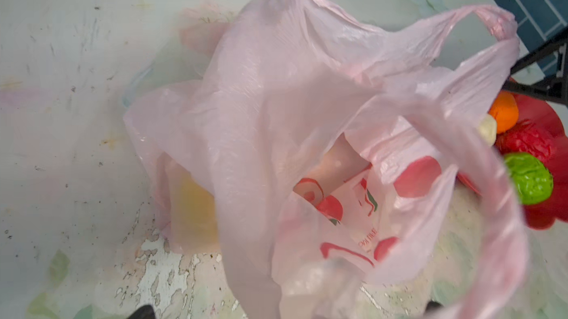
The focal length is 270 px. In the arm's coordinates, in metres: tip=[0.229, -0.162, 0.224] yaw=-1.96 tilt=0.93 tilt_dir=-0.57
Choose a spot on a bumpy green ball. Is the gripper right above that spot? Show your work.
Bumpy green ball: at (530, 175)
Where the gripper would land: (233, 303)
Error right in the image ~ 0.380 m
Error up in the image ~ 0.143 m
Image right, in the arm's axes = (cos(yaw), sin(yaw)) = (cos(-1.96), sin(-1.96)) = (-0.379, -0.925)
Image up, in the arm's axes = (-sin(yaw), cos(yaw)) = (0.925, -0.379)
Move = error right * image right + error up * image up = 0.380 * (-0.379, -0.925) + 0.143 * (0.925, -0.379) = (-0.012, -0.406) m
Goal = tip + move = (0.229, -0.162) + (-0.012, -0.406) = (0.217, -0.568) m
Distance to move = sqrt((-0.012)**2 + (-0.406)**2) = 0.406 m
Lined up (within 0.02 m)? 0.406 >= 0.02, so no
